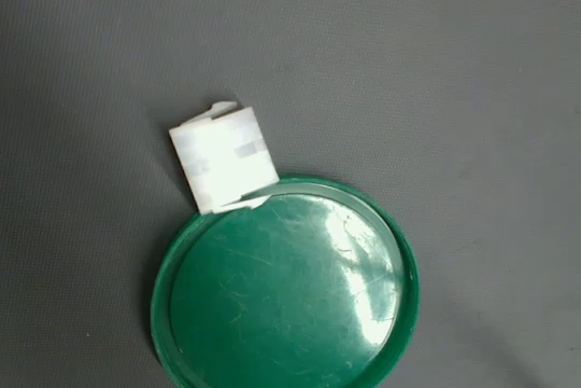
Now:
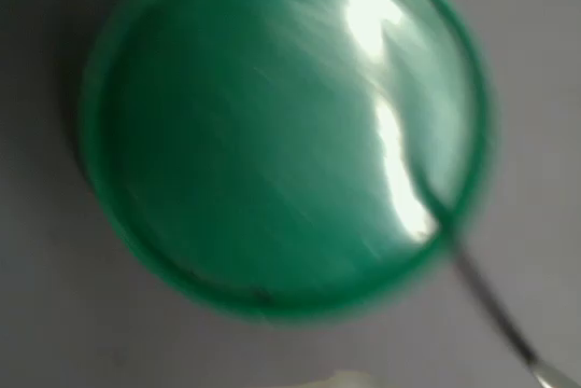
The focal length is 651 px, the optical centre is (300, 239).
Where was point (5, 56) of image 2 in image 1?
[93, 264]
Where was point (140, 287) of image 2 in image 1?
out of view
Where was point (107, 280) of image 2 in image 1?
out of view
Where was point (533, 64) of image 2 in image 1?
[445, 217]
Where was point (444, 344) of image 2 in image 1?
out of view
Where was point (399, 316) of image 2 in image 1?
out of view
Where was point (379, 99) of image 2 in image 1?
[348, 256]
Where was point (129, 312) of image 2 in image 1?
out of view
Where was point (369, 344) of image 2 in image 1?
out of view
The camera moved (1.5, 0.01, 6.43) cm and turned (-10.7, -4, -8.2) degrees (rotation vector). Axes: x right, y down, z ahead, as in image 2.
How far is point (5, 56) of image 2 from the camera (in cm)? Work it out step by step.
Match in image 1: (93, 264)
Lens distortion: small
With the camera's turn undone = (93, 264) rotated by (10.7, 4, 8.2) degrees = (147, 116)
Disparity in x = 147 - 5 = 142 px
Pixels from centre = 147 - 300 = -153 px
Depth = (focal length * move right - pixels from centre * move ahead) / disparity = (651 * 1.5 - (-153) * 6.43) / 142 = (976.5 - (-983.79)) / 142 = 1960.29 / 142 = 13.8 cm
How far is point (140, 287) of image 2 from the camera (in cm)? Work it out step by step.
Match in image 1: out of view, so can't triangulate
Estimated depth: about 17.1 cm
